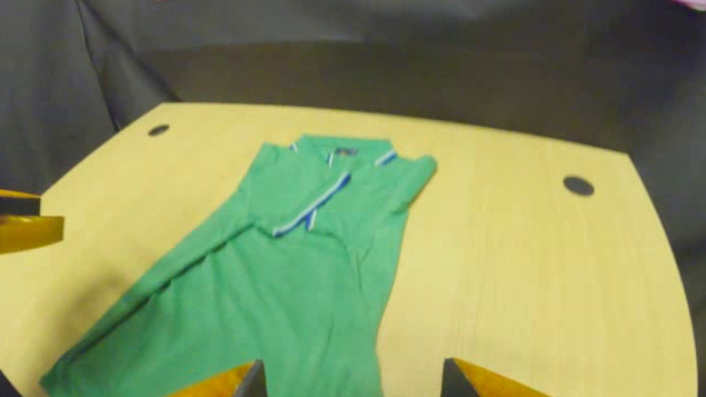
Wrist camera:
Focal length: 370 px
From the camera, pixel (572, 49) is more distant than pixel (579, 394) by 8.2 inches.
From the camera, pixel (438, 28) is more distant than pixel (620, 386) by 11.2 inches.
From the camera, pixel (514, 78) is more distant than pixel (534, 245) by 5.1 inches.
